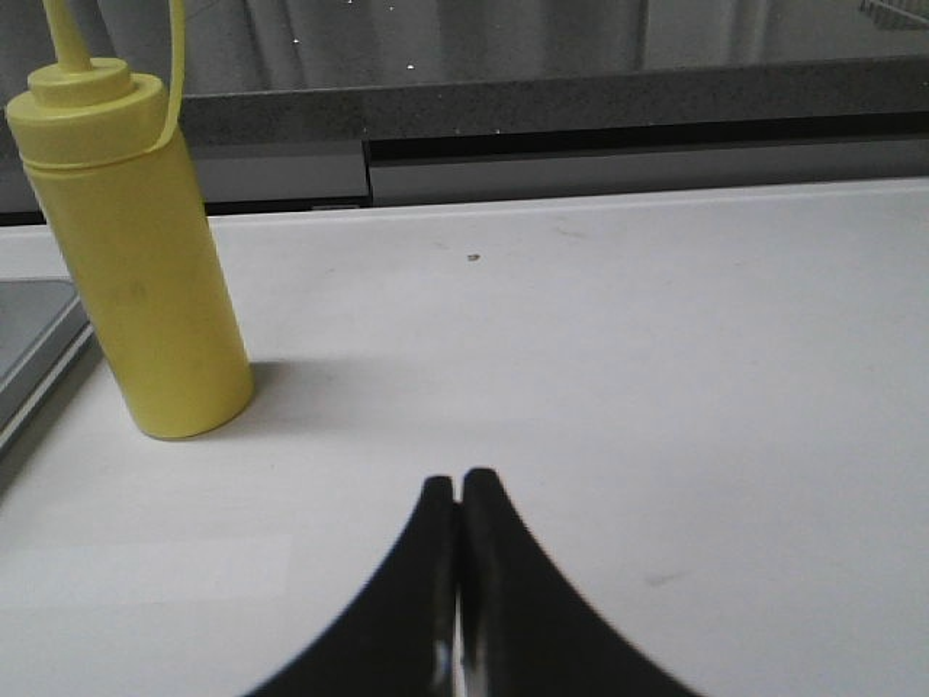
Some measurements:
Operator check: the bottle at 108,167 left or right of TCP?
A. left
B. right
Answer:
A
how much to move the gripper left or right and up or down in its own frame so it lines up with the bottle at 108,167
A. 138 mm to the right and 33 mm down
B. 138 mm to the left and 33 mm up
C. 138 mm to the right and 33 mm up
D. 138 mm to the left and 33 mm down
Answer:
B
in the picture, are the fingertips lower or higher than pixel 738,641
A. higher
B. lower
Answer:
A
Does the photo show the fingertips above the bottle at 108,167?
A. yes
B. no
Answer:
B
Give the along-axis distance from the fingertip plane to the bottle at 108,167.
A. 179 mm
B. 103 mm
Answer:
A
